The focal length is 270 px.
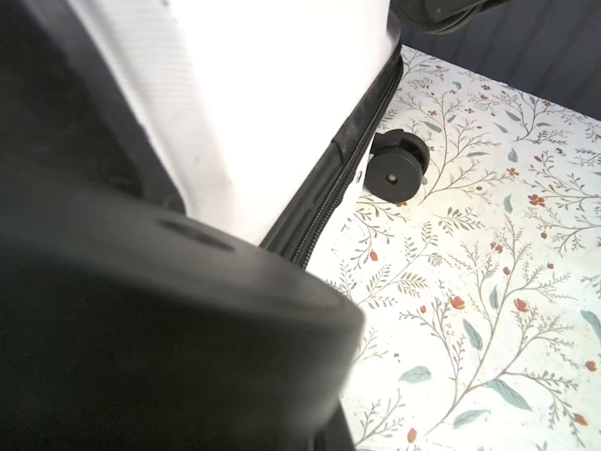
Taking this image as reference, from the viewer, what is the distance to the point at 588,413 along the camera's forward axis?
17.8 cm

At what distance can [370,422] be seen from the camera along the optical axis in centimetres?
17.7

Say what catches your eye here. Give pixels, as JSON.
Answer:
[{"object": "black zip band", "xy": [344, 172]}, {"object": "shell", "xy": [261, 113]}]

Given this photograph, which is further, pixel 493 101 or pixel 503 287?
pixel 493 101

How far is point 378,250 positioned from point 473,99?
34.6 cm

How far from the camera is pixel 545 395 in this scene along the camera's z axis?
186mm

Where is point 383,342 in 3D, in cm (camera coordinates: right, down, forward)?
(6.6, 8.6, 20.7)

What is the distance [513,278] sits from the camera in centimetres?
24.1

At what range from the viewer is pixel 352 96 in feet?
0.51

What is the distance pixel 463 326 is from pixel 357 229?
0.398 feet

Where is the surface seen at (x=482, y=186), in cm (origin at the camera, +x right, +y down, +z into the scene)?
(21.9, -4.3, 31.1)

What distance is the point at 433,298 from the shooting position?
229 mm

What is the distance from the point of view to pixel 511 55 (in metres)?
0.49

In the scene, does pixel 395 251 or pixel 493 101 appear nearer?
pixel 395 251

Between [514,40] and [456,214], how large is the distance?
1.395 ft

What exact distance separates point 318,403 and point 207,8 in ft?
0.33

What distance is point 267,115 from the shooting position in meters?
0.09

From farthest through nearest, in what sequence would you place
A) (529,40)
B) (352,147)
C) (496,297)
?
(529,40)
(496,297)
(352,147)
